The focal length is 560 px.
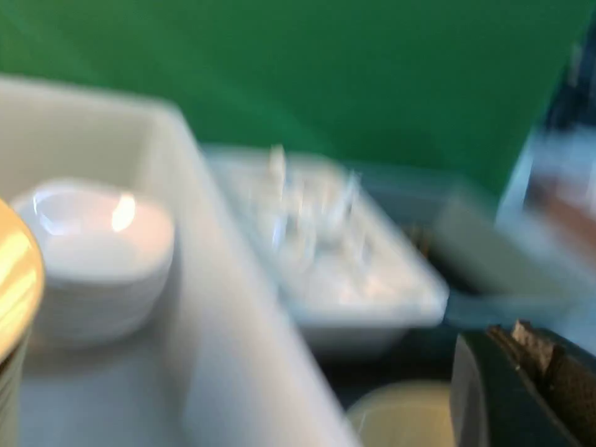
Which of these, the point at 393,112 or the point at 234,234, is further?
the point at 393,112

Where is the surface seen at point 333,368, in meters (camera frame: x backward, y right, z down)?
(-0.508, 0.032, 0.132)

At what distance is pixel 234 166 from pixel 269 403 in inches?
14.27

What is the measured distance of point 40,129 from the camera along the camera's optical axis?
1.795 feet

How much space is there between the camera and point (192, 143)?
1.757 feet

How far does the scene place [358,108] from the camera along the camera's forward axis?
713mm

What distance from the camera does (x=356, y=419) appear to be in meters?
0.39

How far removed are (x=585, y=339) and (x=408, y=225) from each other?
26.9cm

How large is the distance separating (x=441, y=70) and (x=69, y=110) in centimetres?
44.7

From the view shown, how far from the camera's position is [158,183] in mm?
552

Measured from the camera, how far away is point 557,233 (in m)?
1.03

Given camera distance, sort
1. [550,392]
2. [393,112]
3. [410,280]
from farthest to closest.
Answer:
[393,112], [410,280], [550,392]

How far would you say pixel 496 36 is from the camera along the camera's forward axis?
716mm

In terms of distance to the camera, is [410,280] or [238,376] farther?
[410,280]

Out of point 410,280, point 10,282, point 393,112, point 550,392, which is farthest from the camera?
point 393,112

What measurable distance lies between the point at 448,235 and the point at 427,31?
294 mm

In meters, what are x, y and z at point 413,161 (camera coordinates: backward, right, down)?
(-0.792, 0.163, -0.088)

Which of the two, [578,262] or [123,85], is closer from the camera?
[123,85]

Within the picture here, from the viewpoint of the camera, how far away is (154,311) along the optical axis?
0.50 meters

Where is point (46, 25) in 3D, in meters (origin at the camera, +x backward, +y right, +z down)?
(-0.549, -0.244, -0.193)

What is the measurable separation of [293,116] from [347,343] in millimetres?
300

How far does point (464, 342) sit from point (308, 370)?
8.19 inches

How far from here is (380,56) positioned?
26.80 inches
